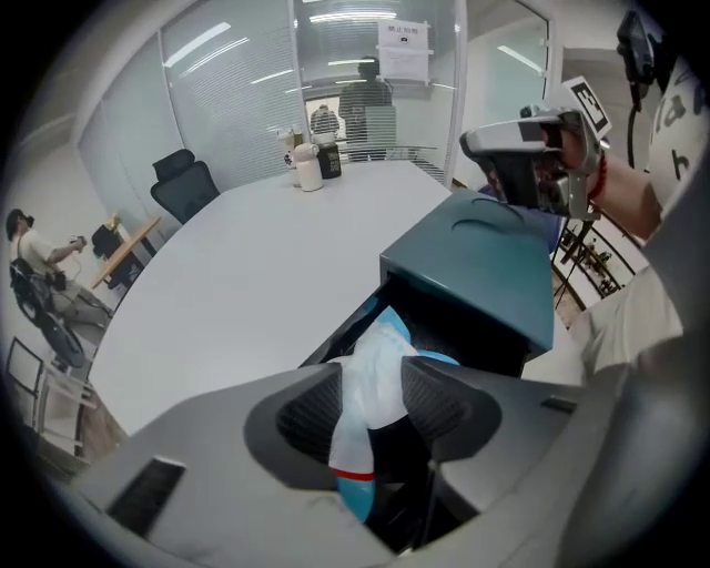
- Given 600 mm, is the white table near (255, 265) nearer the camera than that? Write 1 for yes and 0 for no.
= 1
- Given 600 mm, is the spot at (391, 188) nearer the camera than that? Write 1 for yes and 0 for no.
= 1
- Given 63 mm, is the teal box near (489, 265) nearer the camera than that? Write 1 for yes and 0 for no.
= 0
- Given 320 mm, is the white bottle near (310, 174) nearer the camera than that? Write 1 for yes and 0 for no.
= 0
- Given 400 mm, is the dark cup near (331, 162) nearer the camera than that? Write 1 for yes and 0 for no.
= 0
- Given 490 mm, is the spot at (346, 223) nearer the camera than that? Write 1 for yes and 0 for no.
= 1
